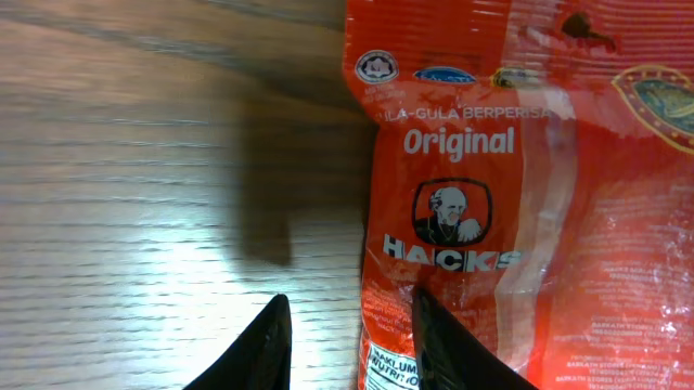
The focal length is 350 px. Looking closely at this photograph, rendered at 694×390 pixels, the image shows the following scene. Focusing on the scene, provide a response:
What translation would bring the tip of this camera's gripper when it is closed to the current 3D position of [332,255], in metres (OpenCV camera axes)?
(-0.003, -0.015, 0.018)

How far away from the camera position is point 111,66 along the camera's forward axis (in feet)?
0.303

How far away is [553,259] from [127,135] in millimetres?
129

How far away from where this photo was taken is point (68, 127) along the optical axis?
94 mm

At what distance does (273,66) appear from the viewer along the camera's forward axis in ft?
0.323

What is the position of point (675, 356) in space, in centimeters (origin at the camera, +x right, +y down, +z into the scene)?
(10.7, 5.3, 11.3)

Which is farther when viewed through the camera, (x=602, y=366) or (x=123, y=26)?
(x=602, y=366)

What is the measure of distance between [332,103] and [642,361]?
0.128 meters

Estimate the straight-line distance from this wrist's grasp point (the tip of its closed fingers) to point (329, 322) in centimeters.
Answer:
2.5

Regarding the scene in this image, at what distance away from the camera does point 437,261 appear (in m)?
0.099

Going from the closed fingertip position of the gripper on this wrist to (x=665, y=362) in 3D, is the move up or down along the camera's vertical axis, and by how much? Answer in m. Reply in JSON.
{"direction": "down", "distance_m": 0.020}

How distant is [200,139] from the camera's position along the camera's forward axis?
10.0 centimetres

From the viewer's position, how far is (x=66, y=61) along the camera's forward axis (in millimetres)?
90

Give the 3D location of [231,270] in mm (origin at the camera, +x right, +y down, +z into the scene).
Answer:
(-35, 24, 109)

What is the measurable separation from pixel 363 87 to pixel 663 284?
0.369ft

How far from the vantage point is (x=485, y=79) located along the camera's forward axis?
100 mm

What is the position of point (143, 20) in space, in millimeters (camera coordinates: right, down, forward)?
(-52, -45, 91)

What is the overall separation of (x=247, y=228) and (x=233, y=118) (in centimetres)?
3.3

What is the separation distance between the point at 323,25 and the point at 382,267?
71 mm

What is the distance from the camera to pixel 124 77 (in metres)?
0.093

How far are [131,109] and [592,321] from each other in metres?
0.151

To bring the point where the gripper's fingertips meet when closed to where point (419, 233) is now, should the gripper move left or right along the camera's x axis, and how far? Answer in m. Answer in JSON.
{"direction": "right", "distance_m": 0.021}

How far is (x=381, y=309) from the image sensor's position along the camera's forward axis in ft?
0.339
